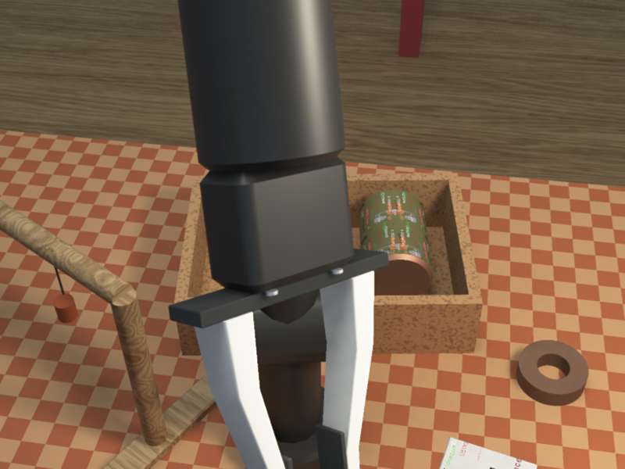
how far between the can at 400,238 and the cap at 66,308
Spell it out. Thirty-five centimetres.
Say the depth of the can at 400,238. Spell it out. Ninety-one centimetres.
The surface at 298,117 vs the cap at 66,308, which is nearer the lens? The surface at 298,117.
What depth would a depth sensor at the camera report for the surface at 167,37? Spell it out. Two hundred eighty-one centimetres.
Need depth of the surface at 384,93 from the camera. Spell it out. Two hundred fifty-six centimetres.
